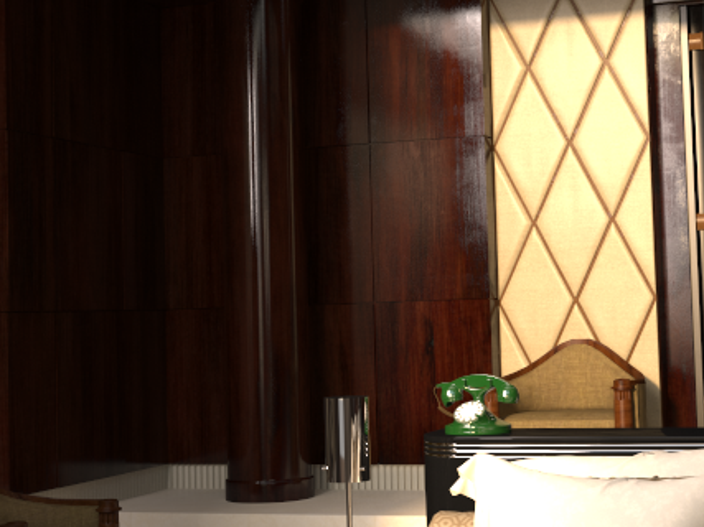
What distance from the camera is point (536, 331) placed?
542 centimetres

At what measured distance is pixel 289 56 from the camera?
5.41m

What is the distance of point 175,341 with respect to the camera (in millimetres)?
5881

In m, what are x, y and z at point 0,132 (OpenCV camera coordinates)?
(-1.17, -0.44, 4.95)

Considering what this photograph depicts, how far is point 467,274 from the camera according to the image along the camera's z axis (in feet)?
17.8

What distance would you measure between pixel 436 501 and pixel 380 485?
2.35 meters

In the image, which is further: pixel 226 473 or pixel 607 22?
pixel 226 473

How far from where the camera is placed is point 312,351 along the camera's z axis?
5.66 metres

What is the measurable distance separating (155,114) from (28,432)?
1.48 m

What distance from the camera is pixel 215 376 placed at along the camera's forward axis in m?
5.81

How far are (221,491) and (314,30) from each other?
1.82 meters

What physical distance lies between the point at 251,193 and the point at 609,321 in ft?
4.56

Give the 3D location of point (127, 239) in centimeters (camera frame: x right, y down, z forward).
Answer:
(-85, -9, 564)

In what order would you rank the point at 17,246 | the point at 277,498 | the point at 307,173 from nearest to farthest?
1. the point at 17,246
2. the point at 277,498
3. the point at 307,173

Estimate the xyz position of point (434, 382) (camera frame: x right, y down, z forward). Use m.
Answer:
(0.31, 0.45, 5.47)

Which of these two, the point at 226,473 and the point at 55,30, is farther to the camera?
the point at 226,473

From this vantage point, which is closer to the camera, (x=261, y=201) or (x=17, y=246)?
(x=17, y=246)

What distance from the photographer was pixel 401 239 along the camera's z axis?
5.53 meters

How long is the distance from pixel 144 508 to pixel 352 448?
7.67 ft

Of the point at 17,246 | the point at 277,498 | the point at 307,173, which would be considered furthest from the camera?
the point at 307,173

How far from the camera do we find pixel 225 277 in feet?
17.8

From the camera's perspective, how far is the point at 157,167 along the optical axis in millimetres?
5871

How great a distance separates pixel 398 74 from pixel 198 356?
1.37 m
